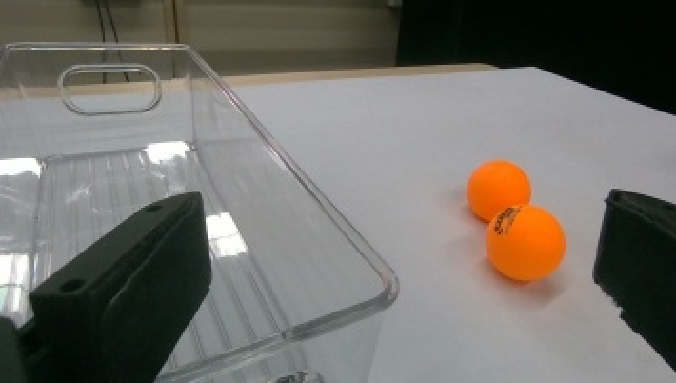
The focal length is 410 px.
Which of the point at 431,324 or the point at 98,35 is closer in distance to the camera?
the point at 431,324

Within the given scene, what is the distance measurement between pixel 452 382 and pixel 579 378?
0.057 m

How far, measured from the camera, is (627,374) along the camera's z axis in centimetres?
17.3

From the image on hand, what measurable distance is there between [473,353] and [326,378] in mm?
94

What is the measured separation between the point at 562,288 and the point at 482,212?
63mm

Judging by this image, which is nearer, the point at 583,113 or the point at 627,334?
the point at 627,334

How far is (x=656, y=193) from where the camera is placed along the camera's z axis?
322mm

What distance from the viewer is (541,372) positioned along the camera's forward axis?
17.0 cm

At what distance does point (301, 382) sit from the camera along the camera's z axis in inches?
4.05

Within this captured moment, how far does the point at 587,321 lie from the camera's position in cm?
19.7

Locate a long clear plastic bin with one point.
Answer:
[174,189]

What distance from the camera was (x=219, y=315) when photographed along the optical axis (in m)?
0.185

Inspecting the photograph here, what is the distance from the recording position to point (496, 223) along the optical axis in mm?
209

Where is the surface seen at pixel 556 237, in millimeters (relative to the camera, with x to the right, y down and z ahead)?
(109, 23, 199)

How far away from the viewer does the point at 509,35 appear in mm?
1176

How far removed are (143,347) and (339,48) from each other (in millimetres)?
1788

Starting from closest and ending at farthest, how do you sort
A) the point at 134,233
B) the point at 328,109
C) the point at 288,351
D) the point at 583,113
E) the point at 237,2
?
1. the point at 134,233
2. the point at 288,351
3. the point at 328,109
4. the point at 583,113
5. the point at 237,2

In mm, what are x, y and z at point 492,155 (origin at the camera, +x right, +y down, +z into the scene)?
(136, -32, 356)
